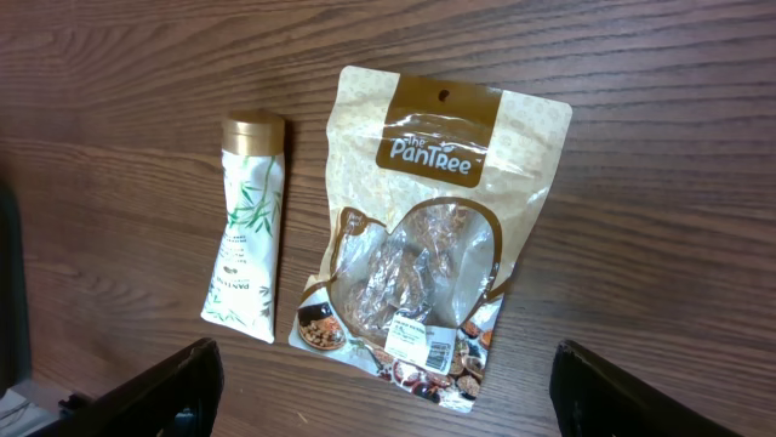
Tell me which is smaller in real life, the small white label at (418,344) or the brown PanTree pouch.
the small white label
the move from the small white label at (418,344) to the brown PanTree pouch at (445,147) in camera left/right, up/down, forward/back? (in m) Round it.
right 0.01 metres, up 0.14 metres, back 0.03 metres
